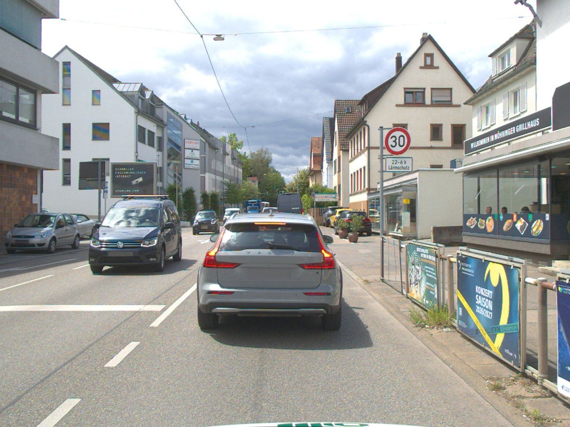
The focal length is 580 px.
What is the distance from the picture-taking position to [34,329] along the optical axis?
24.7 ft

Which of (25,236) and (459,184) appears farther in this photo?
(459,184)

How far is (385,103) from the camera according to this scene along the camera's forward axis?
137 ft

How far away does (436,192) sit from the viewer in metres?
26.4

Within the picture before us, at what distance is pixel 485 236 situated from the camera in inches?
710

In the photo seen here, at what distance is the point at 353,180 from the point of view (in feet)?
162

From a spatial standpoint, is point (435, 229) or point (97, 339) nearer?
point (97, 339)

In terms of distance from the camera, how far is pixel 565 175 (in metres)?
20.1

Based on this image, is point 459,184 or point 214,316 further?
point 459,184

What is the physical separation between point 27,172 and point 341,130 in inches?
1477

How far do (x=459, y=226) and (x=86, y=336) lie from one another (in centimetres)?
1909

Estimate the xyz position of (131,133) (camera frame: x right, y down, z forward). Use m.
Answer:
(-14.55, -7.21, 54.77)

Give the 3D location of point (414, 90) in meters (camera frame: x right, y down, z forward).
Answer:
(9.46, -8.55, 41.84)

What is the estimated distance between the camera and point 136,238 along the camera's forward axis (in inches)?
561

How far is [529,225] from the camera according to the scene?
48.9 ft

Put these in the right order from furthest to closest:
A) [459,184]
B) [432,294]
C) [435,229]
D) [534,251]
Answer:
[459,184] → [435,229] → [534,251] → [432,294]

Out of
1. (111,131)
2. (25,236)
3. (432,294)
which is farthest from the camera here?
(111,131)

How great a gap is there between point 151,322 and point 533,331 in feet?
16.1

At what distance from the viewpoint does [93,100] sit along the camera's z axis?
181 ft

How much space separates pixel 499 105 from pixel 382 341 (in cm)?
2812

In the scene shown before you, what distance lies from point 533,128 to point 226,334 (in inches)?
440

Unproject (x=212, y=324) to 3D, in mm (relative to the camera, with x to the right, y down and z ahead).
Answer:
(-897, 1323, 7184)

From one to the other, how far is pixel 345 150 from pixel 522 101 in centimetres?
2899
